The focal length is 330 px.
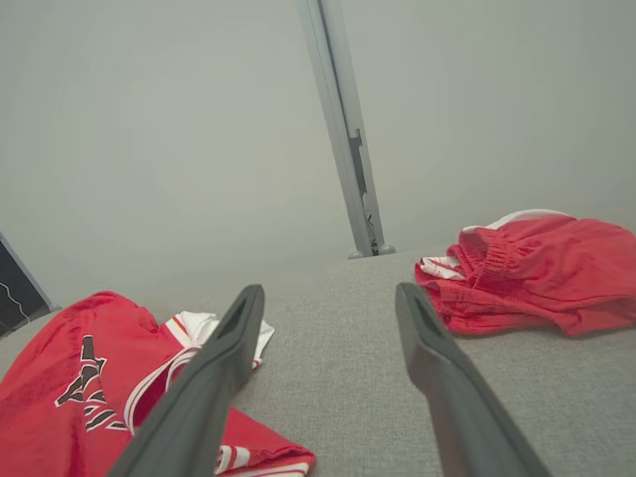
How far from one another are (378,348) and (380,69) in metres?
0.50

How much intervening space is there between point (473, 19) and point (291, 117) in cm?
34.7

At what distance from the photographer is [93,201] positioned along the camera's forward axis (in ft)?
2.64

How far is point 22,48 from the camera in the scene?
25.48 inches

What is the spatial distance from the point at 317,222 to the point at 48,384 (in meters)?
0.53

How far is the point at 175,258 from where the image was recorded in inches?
33.43

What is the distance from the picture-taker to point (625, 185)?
0.59 m

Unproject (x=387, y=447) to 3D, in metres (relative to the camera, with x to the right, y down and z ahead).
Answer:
(0.041, 0.124, 0.192)

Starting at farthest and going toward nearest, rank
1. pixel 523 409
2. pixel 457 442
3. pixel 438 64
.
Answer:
pixel 438 64 > pixel 523 409 > pixel 457 442

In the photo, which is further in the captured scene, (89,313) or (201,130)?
(201,130)

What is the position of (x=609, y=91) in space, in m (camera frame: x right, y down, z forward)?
(0.488, -0.248, 0.522)

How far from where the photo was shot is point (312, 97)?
0.62 m

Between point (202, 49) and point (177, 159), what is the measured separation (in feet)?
0.76

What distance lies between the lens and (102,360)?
302 mm

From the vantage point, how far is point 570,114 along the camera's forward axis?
1.812 ft

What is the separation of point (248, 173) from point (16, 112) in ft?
1.80

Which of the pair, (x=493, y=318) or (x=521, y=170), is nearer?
(x=493, y=318)

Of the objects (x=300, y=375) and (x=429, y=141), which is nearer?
(x=300, y=375)

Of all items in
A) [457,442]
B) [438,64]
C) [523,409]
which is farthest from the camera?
[438,64]

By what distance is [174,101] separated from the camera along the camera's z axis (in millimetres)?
660

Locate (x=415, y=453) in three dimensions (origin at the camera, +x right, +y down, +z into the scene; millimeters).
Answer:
(56, 123, 185)

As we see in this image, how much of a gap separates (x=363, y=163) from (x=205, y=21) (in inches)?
15.29

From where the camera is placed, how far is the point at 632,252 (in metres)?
0.23
